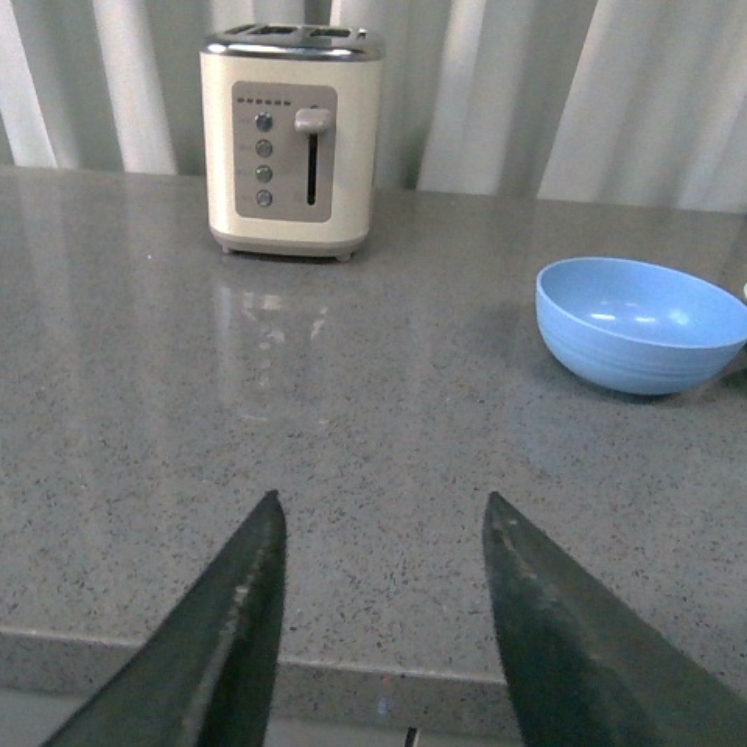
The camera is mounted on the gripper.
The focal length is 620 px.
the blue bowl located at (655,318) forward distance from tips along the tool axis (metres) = 0.33
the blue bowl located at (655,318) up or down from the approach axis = down
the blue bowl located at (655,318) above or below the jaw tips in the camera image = above
